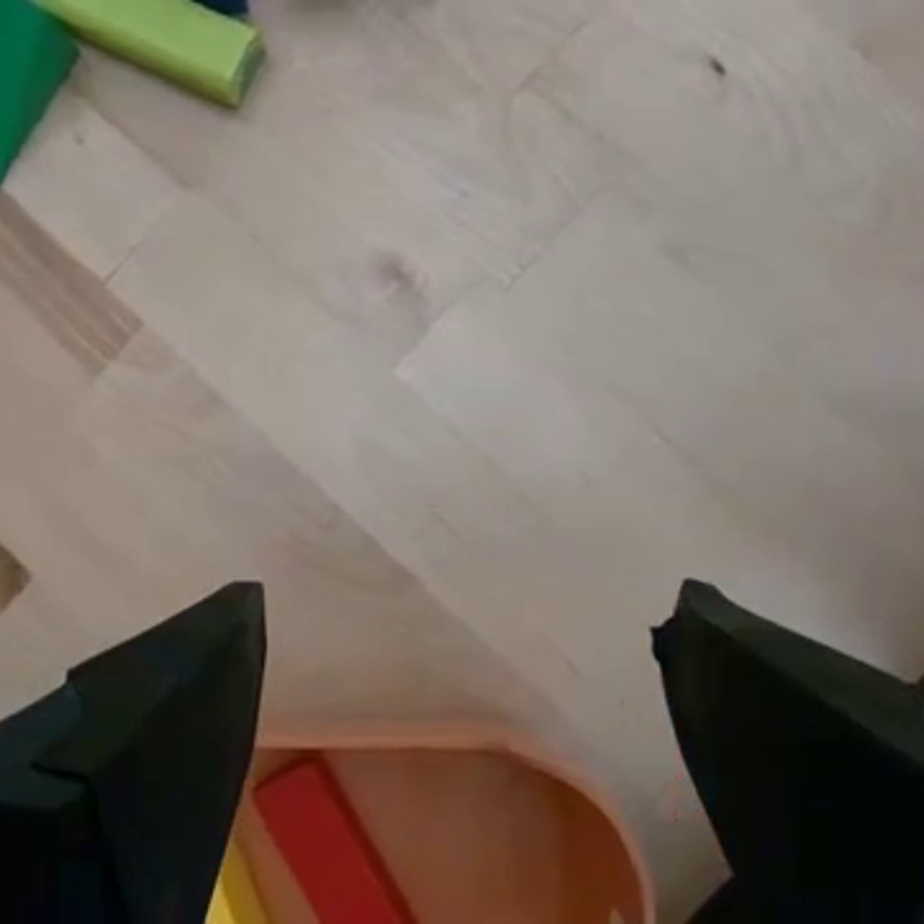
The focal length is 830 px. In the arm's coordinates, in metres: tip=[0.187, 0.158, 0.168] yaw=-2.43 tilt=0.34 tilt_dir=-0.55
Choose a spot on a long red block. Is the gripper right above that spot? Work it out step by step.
Long red block: pixel (304, 809)
Spot straight below the gripper: (477, 501)
Offset right in the picture ≈ -0.056 m
Offset up in the picture ≈ -0.102 m
Picture right, in the arm's axes = (cos(yaw), sin(yaw)) = (cos(-2.43), sin(-2.43)) = (-0.757, -0.653)
Picture up, in the arm's axes = (-sin(yaw), cos(yaw)) = (0.653, -0.757)
Move = offset right × picture right + offset up × picture up = -0.056 × (-0.757, -0.653) + (-0.102) × (0.653, -0.757) = (-0.024, 0.114) m
Goal = tip + move = (0.187, 0.158) + (-0.024, 0.114) = (0.163, 0.272) m
Length of the move = √((-0.024)² + 0.114²) = 0.116 m
Lined up (within 0.02 m)? 0.116 ≥ 0.02, so no
